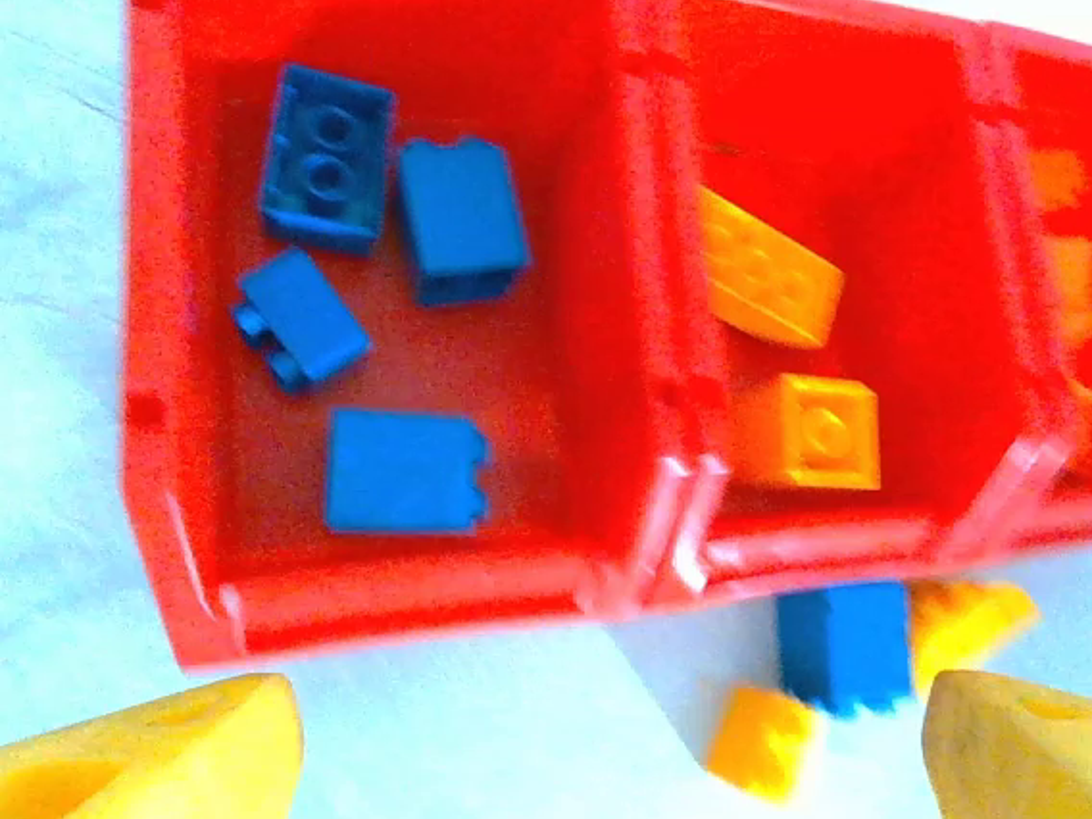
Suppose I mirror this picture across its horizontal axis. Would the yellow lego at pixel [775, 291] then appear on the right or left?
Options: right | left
right

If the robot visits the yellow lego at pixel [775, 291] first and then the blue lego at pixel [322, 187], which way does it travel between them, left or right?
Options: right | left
left

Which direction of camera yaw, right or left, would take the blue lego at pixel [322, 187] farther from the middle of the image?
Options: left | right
right

